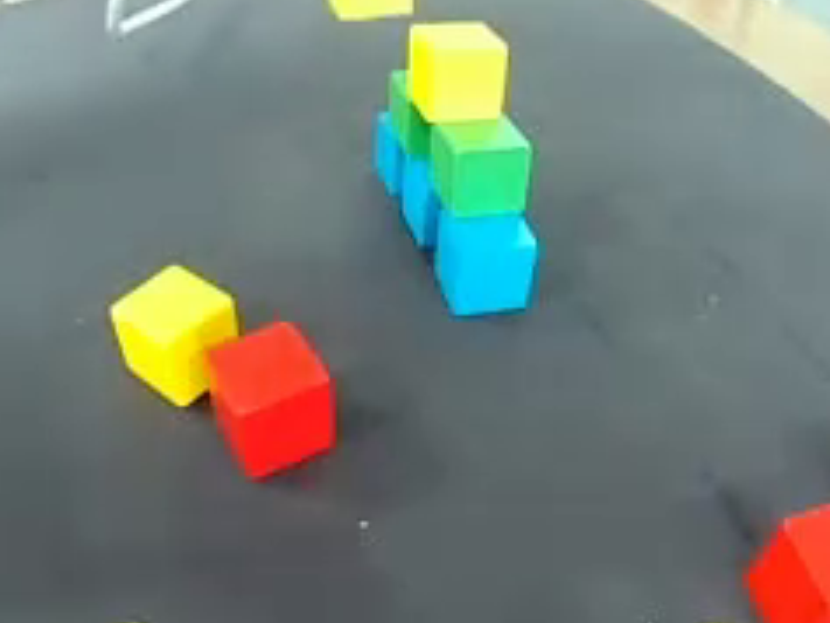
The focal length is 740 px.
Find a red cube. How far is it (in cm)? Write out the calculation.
Position in the image: (267, 379)
Endpoints: (247, 337), (299, 460)
Size in pixels = √((299 - 247)² + (460 - 337)²) = 134 px
Actual size ≈ 4.0 cm
Distance from the camera = focal length · actual size / size in pixels = 740 · 4.0 / 134 = 22.1 cm
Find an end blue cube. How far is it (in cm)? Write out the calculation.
Position in the image: (485, 257)
Endpoints: (435, 268), (533, 263)
Size in pixels = √((533 - 435)² + (268 - 263)²) = 98 px
Actual size ≈ 3.6 cm
Distance from the camera = focal length · actual size / size in pixels = 740 · 3.6 / 98 = 27.2 cm
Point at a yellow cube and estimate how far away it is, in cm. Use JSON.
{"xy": [464, 57], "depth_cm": 25.0}
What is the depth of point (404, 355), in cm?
25.8
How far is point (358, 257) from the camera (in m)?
0.297
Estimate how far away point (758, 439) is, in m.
0.240
